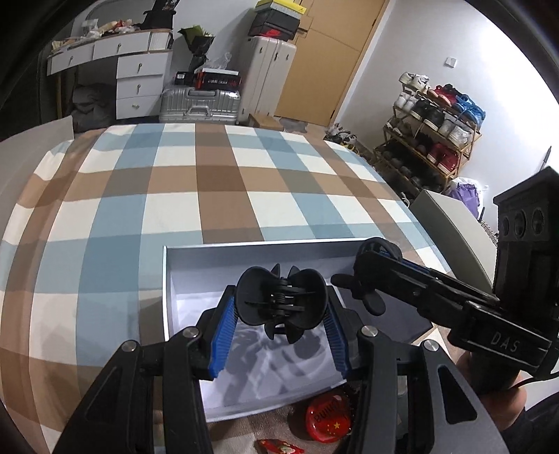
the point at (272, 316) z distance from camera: 10.7 centimeters
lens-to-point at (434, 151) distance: 104.5 centimeters
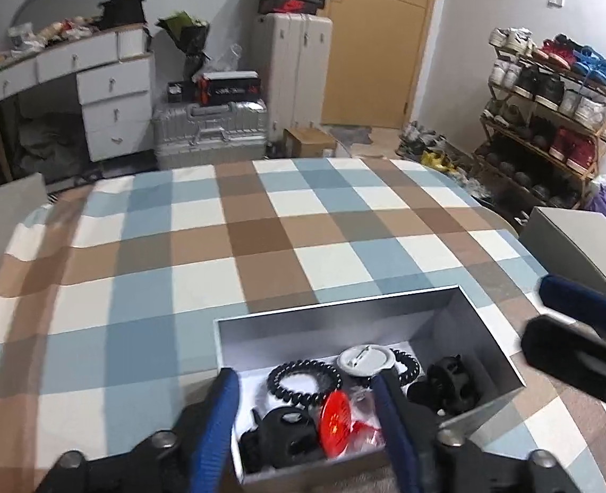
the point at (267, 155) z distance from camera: 160.8 centimeters
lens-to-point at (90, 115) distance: 120.2 centimeters
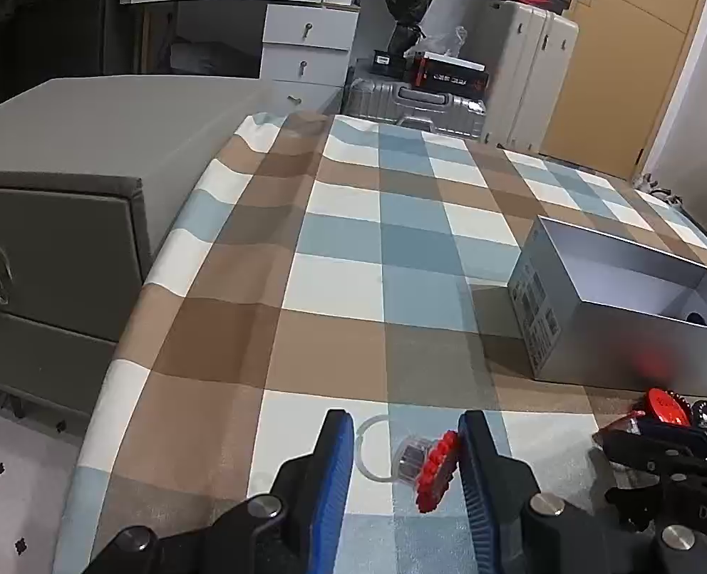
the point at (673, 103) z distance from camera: 186.0 centimeters
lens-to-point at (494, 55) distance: 149.5 centimeters
